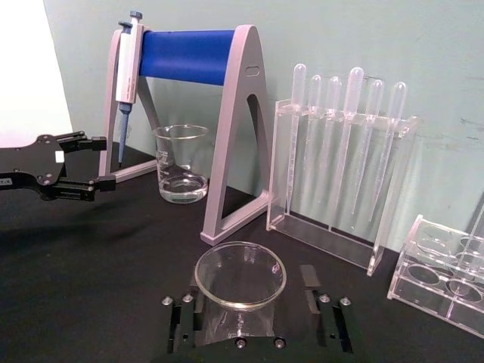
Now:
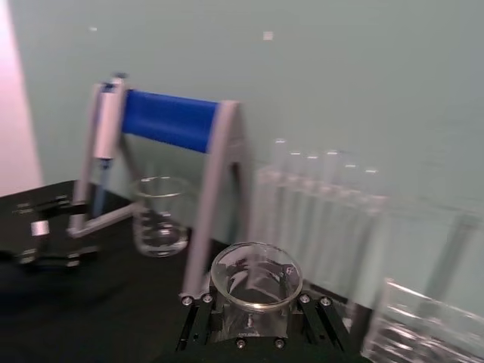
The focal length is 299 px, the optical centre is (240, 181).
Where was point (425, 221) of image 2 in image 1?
[465, 147]
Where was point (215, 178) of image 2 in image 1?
[231, 108]
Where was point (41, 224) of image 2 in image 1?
[60, 153]
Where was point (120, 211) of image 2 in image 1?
[145, 164]
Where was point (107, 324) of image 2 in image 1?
[128, 256]
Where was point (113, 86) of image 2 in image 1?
[130, 26]
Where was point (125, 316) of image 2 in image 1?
[146, 250]
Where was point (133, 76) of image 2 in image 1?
[152, 25]
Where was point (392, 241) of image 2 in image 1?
[426, 174]
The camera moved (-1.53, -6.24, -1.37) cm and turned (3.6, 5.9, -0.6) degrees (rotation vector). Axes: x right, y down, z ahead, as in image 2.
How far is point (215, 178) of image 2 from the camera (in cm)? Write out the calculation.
Match in image 1: (231, 108)
Lens distortion: small
With the camera's turn undone = (231, 108) rotated by (-3.6, -5.9, 0.6) degrees = (201, 127)
Parallax in y = 127 − 178 = -51 px
Pixels from centre = 127 − 181 = -54 px
Depth = (focal length × move down − pixels from centre × move ahead) ÷ parallax = (299 × (-6.24) − (-54) × (-1.37)) ÷ (-51) = (-1865.76 − 73.98) ÷ (-51) = -1939.74 ÷ (-51) = 38.0 cm
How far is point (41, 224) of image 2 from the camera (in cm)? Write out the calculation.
Match in image 1: (60, 153)
Lens distortion: small
With the camera's turn undone = (60, 153) rotated by (-3.6, -5.9, 0.6) degrees = (16, 168)
Parallax in y = 168 − 224 = -56 px
Pixels from centre = 168 − 181 = -13 px
Depth = (focal length × move down − pixels from centre × move ahead) ÷ parallax = (299 × (-6.24) − (-13) × (-1.37)) ÷ (-56) = (-1865.76 − 17.81) ÷ (-56) = -1883.57 ÷ (-56) = 33.6 cm
